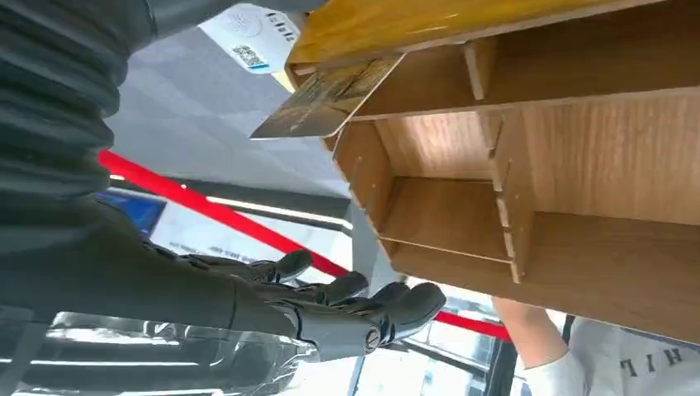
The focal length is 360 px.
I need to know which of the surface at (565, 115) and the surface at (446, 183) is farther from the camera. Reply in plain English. It would be the surface at (446, 183).
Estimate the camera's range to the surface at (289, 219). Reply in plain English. It's 3773 mm away.
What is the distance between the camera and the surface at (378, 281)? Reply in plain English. Approximately 1321 mm.
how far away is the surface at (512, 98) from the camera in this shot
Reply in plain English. I'd estimate 142 mm.
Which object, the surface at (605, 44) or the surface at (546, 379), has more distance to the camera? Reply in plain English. Farther: the surface at (546, 379)
